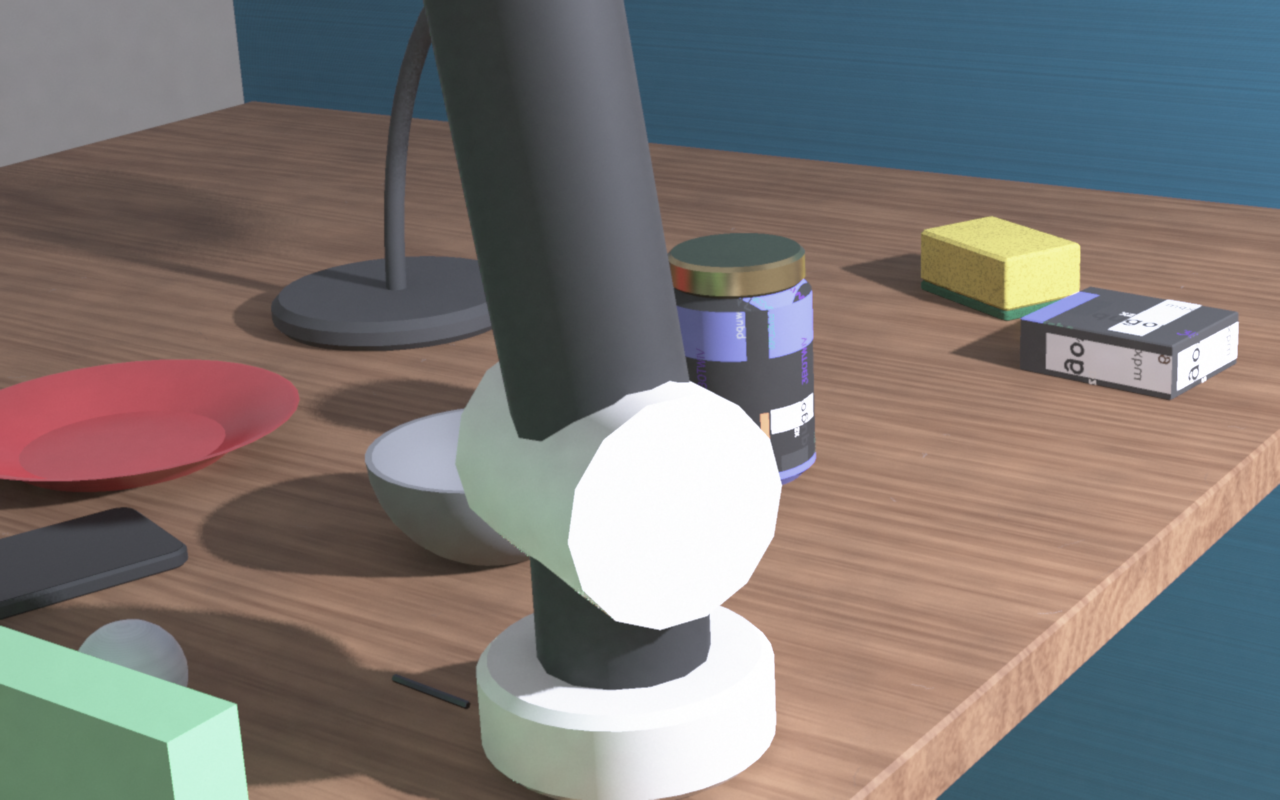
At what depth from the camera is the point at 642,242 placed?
2.276ft

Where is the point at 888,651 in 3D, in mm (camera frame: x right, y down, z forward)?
(98, 99, 836)

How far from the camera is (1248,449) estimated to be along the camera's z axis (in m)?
1.023

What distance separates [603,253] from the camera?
685 millimetres

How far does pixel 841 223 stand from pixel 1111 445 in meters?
0.460

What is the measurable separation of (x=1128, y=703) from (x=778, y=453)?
2.414 feet

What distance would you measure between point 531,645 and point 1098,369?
17.85 inches

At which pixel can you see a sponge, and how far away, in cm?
(998,267), 122.9 cm

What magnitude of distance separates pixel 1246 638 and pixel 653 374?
97.2 centimetres

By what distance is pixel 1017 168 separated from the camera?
5.085 ft

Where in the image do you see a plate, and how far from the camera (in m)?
(135, 421), 1.130 m

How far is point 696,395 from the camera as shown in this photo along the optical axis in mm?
701

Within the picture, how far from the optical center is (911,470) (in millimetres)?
1019

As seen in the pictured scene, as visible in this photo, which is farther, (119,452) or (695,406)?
(119,452)

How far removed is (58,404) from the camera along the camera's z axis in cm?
114.2

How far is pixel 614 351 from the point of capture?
2.286 ft

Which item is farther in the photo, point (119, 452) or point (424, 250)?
point (424, 250)

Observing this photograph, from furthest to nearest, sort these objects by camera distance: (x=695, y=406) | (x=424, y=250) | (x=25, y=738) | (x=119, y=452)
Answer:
(x=424, y=250), (x=119, y=452), (x=695, y=406), (x=25, y=738)

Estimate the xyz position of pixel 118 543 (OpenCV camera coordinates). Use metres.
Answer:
(-0.235, 0.065, 0.959)
